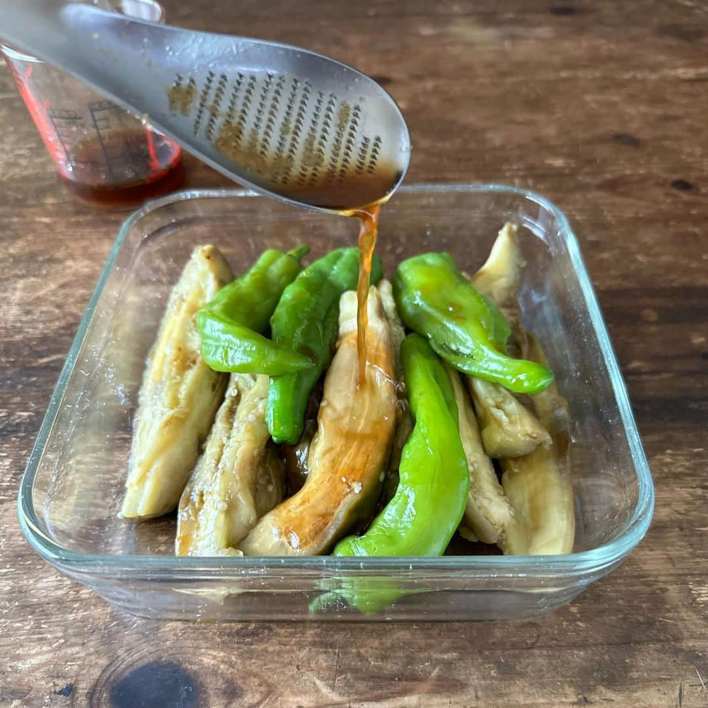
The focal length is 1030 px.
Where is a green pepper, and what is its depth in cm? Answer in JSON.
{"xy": [421, 470], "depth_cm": 33.1}
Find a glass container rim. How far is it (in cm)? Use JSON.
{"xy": [353, 565], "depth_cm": 30.5}
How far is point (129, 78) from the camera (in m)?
0.313
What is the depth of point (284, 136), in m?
0.327
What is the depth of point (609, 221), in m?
0.487
